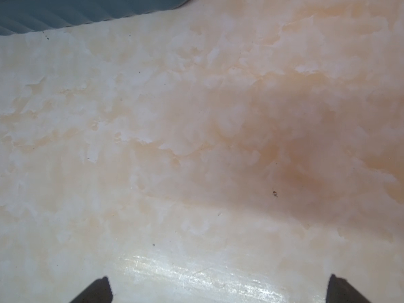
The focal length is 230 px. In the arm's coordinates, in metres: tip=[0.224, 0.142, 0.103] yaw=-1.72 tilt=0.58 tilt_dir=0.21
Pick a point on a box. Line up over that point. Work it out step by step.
Box: at (47, 8)
Spot straight below the gripper: (241, 241)
Error right in the image ≈ -0.163 m
Error up in the image ≈ 0.183 m
Image right, in the arm's axes = (cos(yaw), sin(yaw)) = (cos(-1.72), sin(-1.72)) = (-0.149, -0.989)
Image up, in the arm's axes = (-sin(yaw), cos(yaw)) = (0.989, -0.149)
Move = error right · image right + error up · image up = -0.163 · (-0.149, -0.989) + 0.183 · (0.989, -0.149) = (0.205, 0.134) m
Target = tip + move = (0.224, 0.142) + (0.205, 0.134) = (0.429, 0.276) m
Length of the move = √(0.205² + 0.134²) = 0.245 m
Lined up already (within 0.02 m)? 0.245 ≥ 0.02, so no
